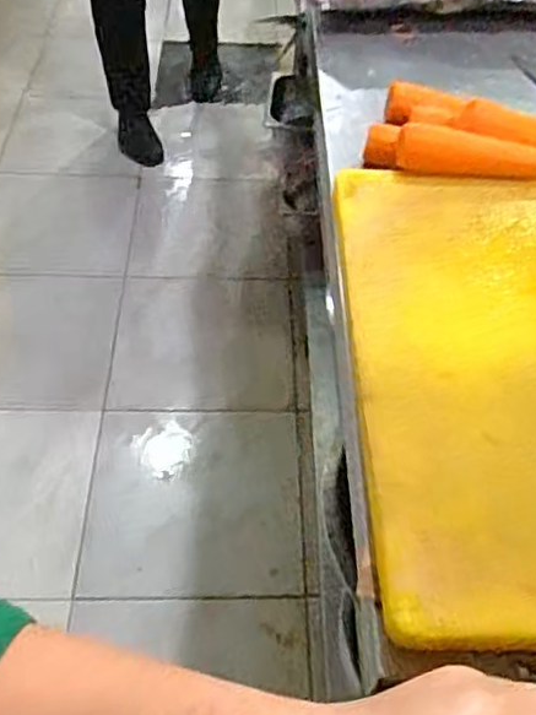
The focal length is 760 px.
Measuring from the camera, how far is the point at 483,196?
712 millimetres

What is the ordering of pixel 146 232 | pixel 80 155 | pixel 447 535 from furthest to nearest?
pixel 80 155, pixel 146 232, pixel 447 535

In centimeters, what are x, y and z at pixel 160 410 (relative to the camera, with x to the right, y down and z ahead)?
(-23.4, 11.2, 165.2)

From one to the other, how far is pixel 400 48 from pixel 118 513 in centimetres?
102.1

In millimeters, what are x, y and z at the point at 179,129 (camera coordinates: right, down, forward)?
(-266, -688, 2268)

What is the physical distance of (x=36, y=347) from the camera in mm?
1911

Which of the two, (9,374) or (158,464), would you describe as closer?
(158,464)

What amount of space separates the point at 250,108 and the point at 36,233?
0.784 m

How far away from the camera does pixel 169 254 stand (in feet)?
6.616

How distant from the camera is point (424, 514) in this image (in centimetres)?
48.6

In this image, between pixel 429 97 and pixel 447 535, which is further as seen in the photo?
pixel 429 97

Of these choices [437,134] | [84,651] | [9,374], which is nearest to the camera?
[84,651]

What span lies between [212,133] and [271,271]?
0.697 m

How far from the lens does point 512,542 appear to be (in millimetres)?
474

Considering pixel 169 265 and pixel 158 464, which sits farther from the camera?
pixel 169 265

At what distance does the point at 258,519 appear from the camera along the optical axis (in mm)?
1499

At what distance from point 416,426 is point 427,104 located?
0.418m

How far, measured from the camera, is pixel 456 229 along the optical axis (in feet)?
2.234

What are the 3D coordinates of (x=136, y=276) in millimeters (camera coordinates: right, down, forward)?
(-341, -213, 1976)

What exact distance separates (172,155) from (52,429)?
1013 millimetres

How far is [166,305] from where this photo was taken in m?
1.879

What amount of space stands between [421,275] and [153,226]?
5.285 feet

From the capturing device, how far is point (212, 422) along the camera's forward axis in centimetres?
163.2
